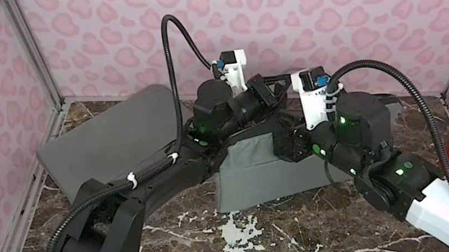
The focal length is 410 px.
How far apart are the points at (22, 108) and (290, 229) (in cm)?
77.2
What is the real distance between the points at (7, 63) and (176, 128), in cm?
60.3
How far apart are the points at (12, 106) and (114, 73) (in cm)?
28.9
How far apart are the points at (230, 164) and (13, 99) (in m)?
0.635
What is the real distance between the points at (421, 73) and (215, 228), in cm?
76.1
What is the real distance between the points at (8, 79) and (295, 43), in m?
0.753
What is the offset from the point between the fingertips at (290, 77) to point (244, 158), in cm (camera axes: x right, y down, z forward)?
-9.3, 16.1, -4.4
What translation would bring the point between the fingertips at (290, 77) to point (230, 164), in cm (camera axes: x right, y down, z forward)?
-12.0, 17.3, -3.8
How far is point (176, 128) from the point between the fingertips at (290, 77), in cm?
27.0
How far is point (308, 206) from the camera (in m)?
1.003
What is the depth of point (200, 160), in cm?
67.8
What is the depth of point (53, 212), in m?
1.005
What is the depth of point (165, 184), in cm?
59.5
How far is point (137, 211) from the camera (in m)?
0.512
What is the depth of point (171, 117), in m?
0.698
